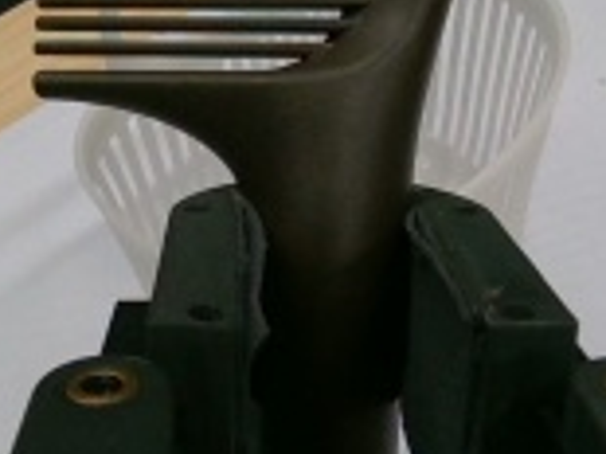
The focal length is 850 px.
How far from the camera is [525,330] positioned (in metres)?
0.078

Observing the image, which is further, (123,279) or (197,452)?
(123,279)

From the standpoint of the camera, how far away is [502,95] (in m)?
0.277

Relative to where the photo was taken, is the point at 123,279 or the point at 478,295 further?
the point at 123,279

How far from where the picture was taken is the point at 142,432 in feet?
0.218

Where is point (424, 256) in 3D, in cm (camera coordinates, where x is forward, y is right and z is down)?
(9.4, 1.3, 0.3)

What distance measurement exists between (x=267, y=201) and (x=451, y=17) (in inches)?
7.96

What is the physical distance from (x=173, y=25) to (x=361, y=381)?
0.046 m

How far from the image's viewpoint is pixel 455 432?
0.083m

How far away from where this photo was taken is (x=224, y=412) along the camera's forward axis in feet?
0.256

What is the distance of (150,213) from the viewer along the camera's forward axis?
260 mm

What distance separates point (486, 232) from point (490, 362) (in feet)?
0.074

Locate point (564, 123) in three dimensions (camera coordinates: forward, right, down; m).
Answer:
(0.337, 0.102, -0.040)

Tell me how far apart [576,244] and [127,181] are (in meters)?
0.158

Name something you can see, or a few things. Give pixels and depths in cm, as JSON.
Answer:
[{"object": "comb", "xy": [326, 158], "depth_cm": 9.5}, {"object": "basket", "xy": [502, 64], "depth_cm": 27.1}]

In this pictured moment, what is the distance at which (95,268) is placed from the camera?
0.311 meters

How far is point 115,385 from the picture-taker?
0.242 ft

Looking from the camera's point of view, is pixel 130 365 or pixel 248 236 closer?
pixel 130 365
